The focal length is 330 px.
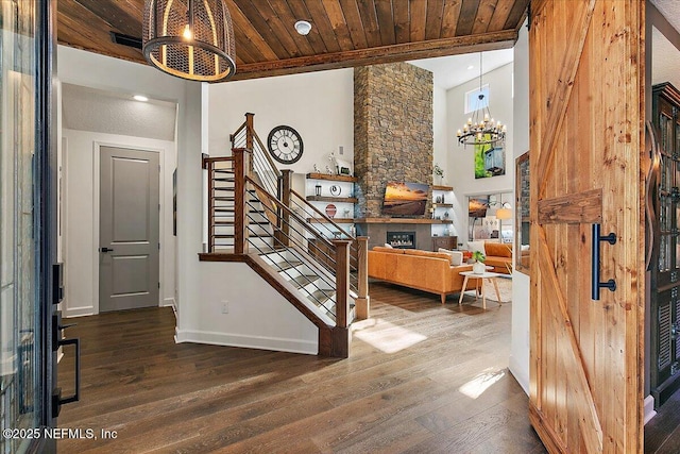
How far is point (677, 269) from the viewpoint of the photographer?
2484mm

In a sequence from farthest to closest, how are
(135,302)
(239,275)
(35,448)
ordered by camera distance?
(135,302) > (239,275) > (35,448)

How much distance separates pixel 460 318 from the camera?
4457 mm

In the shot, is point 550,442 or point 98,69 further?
point 98,69

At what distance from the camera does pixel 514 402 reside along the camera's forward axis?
7.66 feet

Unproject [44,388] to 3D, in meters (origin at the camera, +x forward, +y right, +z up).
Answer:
(0.85, -0.77, -0.42)

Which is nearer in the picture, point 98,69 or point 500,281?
point 98,69

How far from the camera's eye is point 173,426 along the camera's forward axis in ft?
6.69

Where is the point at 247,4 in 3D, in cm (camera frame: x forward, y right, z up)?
(245, -70, 166)

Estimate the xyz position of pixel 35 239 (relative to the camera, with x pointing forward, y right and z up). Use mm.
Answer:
(819, -762, -32)

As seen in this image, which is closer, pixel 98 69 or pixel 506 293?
pixel 98 69

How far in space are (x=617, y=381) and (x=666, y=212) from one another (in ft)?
6.59

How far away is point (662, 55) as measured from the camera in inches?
93.5

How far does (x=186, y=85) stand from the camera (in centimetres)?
350

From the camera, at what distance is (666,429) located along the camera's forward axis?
2107 mm

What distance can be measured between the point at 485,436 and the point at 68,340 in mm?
2151

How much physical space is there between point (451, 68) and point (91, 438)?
10.6 meters

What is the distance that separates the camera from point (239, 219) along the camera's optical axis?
342cm

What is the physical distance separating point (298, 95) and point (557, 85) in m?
6.74

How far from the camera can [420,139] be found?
936cm

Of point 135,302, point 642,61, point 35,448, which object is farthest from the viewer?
point 135,302

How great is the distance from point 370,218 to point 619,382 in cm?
699

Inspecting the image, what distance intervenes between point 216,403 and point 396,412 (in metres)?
1.26
